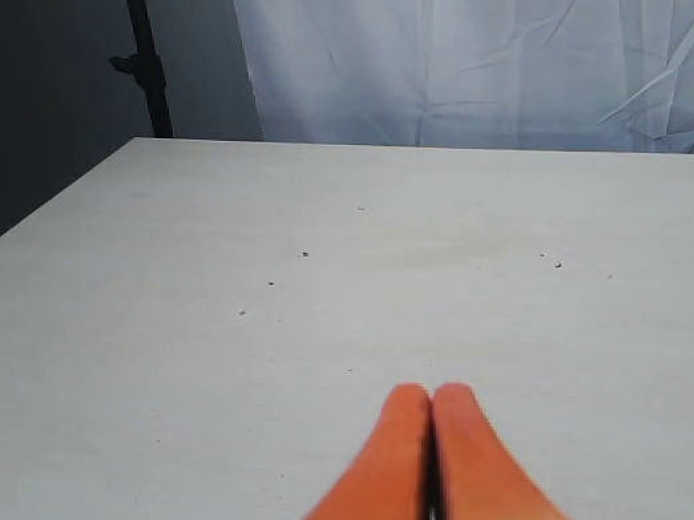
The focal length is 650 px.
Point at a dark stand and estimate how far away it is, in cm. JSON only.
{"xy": [144, 59], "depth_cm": 70.8}
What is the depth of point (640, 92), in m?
0.668
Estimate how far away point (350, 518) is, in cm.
7.5
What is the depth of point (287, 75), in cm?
72.0
